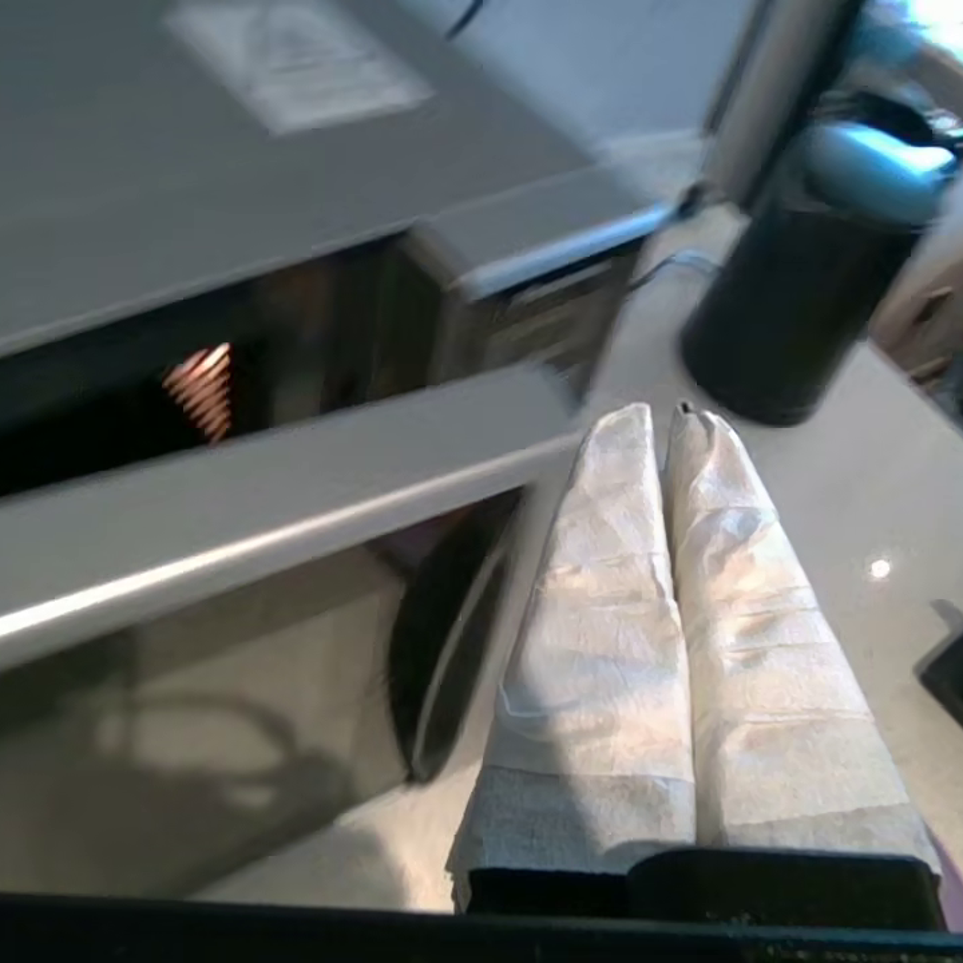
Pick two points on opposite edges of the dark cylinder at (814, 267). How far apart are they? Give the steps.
Actual size ~ 11.0 cm
Endpoints: (746, 228), (876, 303)
Size in pixels = sqrt((876 - 746)**2 + (303 - 228)**2) = 150 px
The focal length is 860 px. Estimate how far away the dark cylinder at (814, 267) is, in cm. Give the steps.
Depth = focal length * actual size / size in pixels = 860 * 11.0 / 150 = 63.1 cm
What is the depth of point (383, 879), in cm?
43.2
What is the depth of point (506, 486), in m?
0.236
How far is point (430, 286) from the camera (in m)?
0.283
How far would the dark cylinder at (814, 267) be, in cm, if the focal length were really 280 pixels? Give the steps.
Depth = focal length * actual size / size in pixels = 280 * 11.0 / 150 = 20.5 cm
